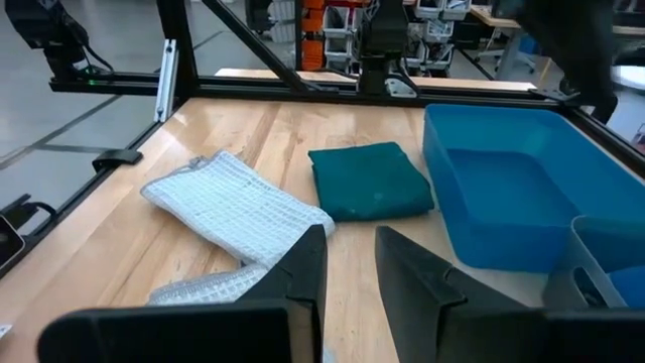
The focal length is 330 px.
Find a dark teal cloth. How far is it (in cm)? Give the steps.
Position in the image: (368, 180)
Edge pixels: (315, 188), (423, 177)
Apparent span = √((423 - 315)² + (188 - 177)²) = 109 px
Actual span ≈ 12.9 cm
Depth = focal length × actual span / apparent span = 330 × 12.9 / 109 = 39.1 cm
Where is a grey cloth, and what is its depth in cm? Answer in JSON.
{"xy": [232, 206], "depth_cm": 35.4}
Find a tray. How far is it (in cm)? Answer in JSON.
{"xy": [504, 192], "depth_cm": 41.9}
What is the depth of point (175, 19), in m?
0.56
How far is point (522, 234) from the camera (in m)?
0.27
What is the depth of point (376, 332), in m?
0.26
